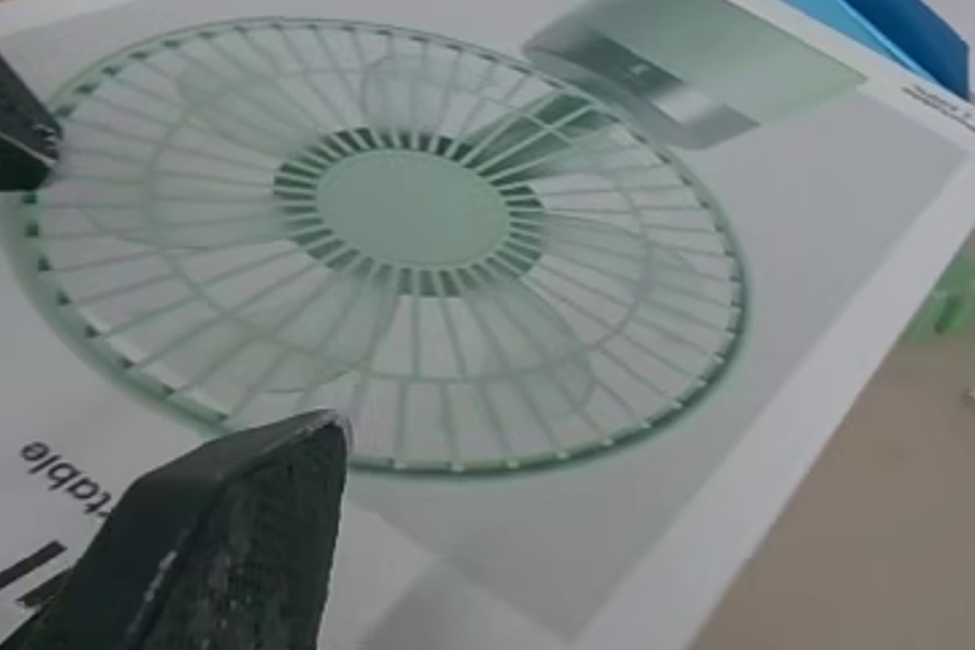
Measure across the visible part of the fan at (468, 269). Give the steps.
Actual size: about 10.4 cm
Edge pixels: (64, 160), (739, 342)
Apparent size = sqrt((739 - 64)^2 + (342 - 160)^2) = 699 px
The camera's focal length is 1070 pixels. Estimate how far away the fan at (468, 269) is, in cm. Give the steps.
Distance from the camera = focal length * actual size / apparent size = 1070 * 10.4 / 699 = 15.9 cm
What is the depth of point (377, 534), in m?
0.12
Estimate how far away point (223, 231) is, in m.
0.15
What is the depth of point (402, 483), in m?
0.13
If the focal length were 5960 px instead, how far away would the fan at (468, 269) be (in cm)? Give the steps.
Distance from the camera = focal length * actual size / apparent size = 5960 * 10.4 / 699 = 88.7 cm
